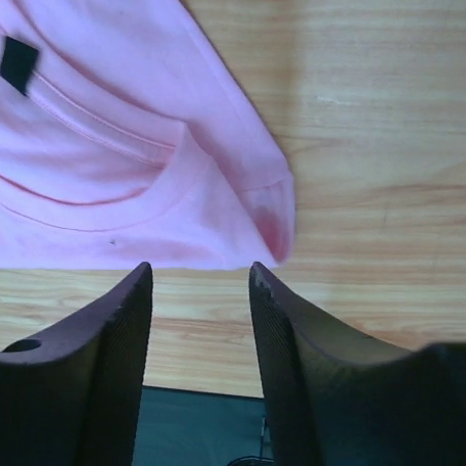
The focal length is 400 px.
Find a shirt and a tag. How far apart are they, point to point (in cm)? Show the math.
Shirt: pixel (36, 158), depth: about 19.3 cm
Tag: pixel (16, 64), depth: about 17.4 cm
Offset across the image: about 3.9 cm
Depth offset = 19.3 - 17.4 = 1.9 cm
Distance = sqrt(offset across the image^2 + depth offset^2) = sqrt(3.9^2 + 1.9^2) = 4.3 cm
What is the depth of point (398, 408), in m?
0.046
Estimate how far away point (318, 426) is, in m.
0.067
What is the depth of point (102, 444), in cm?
8.1
